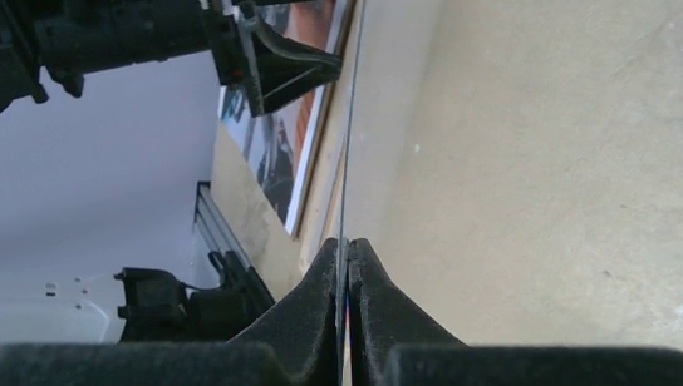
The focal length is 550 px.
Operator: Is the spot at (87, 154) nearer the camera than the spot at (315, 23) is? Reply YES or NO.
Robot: NO
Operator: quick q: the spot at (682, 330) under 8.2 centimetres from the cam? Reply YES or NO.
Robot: NO
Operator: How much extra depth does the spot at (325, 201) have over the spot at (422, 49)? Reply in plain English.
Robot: 12.1 centimetres behind.
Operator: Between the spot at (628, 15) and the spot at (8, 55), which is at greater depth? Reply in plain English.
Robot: Farther: the spot at (8, 55)
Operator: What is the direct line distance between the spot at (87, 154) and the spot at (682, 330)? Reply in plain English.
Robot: They're about 75.8 centimetres apart.
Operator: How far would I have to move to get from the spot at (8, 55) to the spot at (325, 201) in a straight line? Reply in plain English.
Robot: It comes to 25.0 centimetres.
